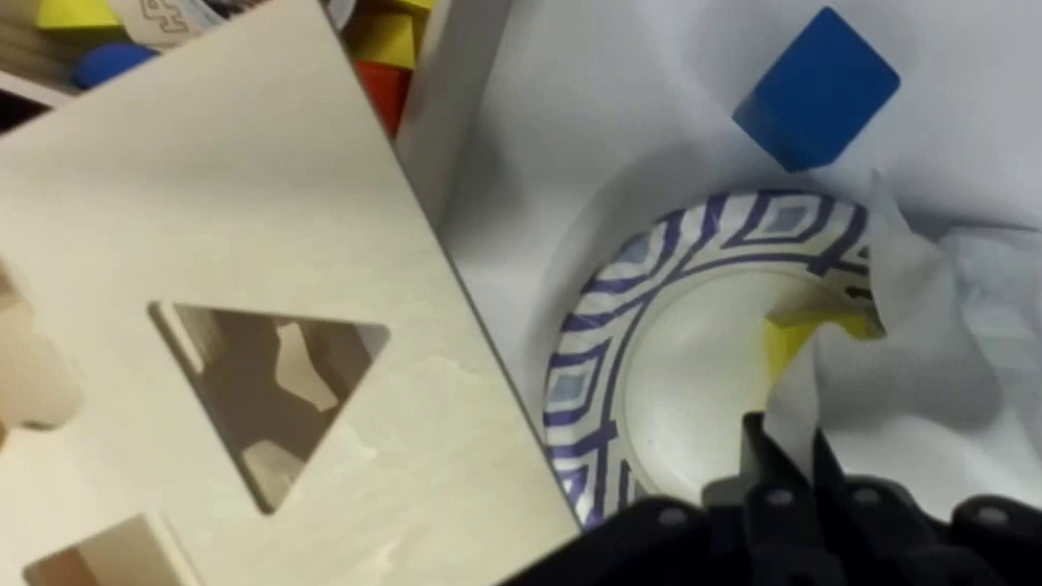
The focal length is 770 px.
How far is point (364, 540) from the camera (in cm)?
15.6
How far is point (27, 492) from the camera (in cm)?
15.2
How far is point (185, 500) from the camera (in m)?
0.153
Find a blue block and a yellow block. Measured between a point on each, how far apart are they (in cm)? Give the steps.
Blue block: pixel (827, 85), depth ≈ 21.7 cm
Yellow block: pixel (377, 34), depth ≈ 24.2 cm
Gap across the image ≈ 13.8 cm
Depth gap = 24.2 - 21.7 = 2.5 cm
Straight-line distance = √(gap across the image² + depth gap²) = √(13.8² + 2.5²) = 14.0 cm
